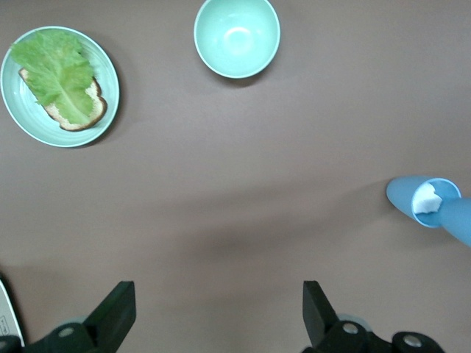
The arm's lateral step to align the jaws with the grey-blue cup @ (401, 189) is 29 centimeters right.
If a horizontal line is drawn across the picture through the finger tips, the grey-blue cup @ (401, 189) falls above it.
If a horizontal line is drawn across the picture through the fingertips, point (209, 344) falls below it.
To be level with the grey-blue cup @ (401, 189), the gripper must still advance 32 centimeters.
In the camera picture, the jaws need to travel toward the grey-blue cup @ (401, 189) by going up.
